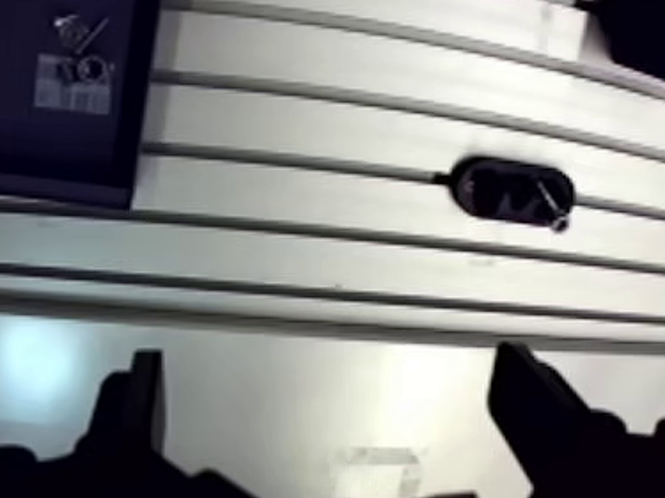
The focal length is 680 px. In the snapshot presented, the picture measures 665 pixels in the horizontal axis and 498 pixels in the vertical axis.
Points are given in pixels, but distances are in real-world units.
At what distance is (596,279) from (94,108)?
425 mm

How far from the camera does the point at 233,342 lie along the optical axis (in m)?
0.503

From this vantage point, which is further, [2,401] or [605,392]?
[605,392]

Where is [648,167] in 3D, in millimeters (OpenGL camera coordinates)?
(267, 70, -525)

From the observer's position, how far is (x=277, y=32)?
43.1 cm

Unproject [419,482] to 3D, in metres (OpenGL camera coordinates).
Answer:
(0.086, -0.215, -0.606)

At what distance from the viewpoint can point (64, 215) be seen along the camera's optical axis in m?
0.453

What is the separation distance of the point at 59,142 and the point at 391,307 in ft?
0.911

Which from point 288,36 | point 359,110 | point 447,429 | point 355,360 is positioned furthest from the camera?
point 447,429

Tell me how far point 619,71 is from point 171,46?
337mm

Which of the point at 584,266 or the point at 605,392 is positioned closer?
the point at 584,266

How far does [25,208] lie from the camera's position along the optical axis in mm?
446

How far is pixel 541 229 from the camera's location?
52.8 cm

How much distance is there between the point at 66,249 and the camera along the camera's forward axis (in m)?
0.462

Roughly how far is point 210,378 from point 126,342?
7.1cm

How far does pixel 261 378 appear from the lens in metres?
0.524

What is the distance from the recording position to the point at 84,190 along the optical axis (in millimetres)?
418
